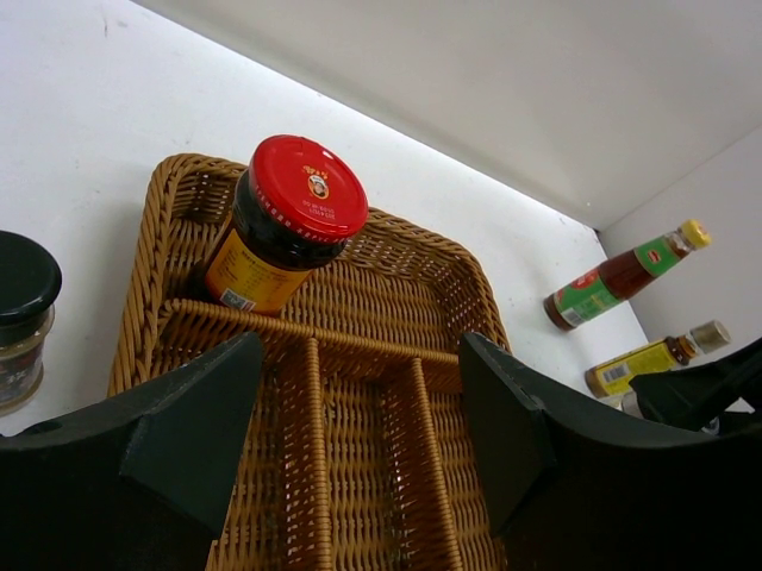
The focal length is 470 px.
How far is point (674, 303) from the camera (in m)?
0.780
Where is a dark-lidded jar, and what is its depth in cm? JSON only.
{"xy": [30, 273], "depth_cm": 17.5}
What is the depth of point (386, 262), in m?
0.425
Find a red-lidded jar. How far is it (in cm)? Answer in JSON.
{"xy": [300, 202], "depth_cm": 22.2}
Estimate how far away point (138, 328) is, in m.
0.230
